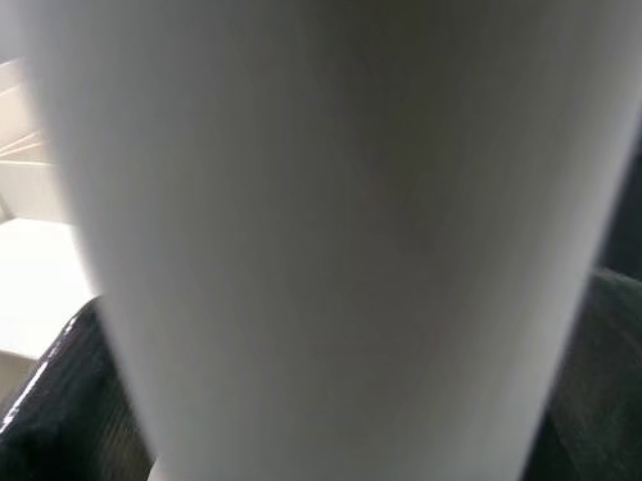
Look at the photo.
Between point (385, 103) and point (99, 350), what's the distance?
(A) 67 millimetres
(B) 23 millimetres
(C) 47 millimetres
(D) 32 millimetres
(C)
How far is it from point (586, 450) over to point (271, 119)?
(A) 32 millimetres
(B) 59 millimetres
(B)
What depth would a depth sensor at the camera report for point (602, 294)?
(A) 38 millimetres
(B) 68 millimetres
(B)
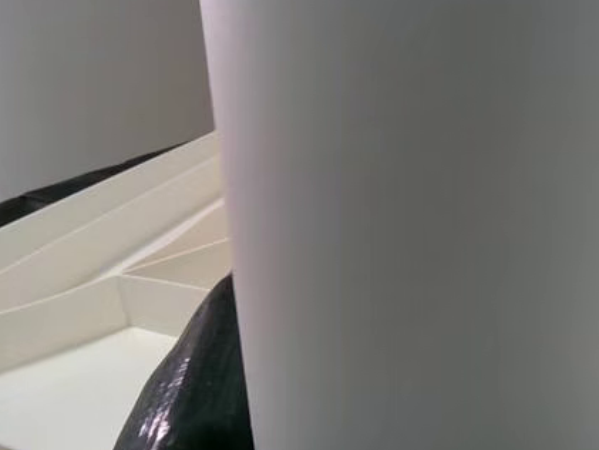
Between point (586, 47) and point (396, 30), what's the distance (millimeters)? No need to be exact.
14 millimetres.
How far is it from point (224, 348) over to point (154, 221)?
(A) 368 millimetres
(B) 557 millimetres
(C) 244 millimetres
(A)
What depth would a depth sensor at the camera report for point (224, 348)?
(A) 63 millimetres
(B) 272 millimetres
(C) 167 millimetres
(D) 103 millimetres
(A)
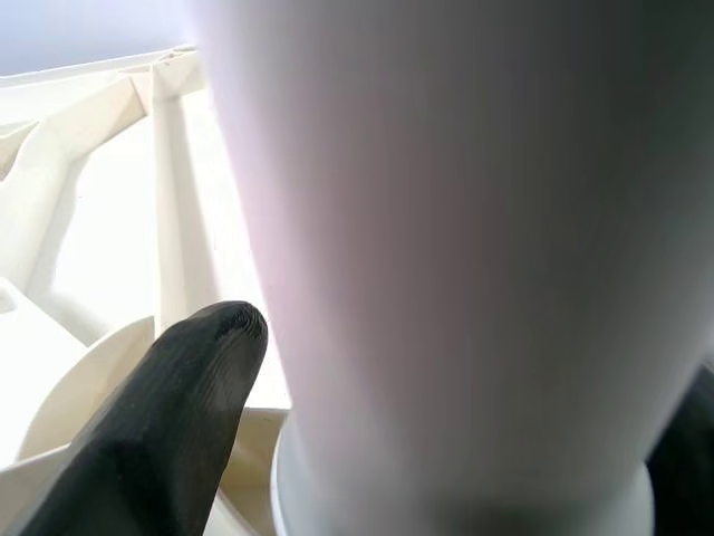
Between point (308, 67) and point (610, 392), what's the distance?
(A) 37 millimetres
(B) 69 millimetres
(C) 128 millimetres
(B)
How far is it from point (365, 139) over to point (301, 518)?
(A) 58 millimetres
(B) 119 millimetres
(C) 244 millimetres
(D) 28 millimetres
(A)
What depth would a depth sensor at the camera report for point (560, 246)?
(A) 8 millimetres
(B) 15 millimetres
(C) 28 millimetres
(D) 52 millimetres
(D)
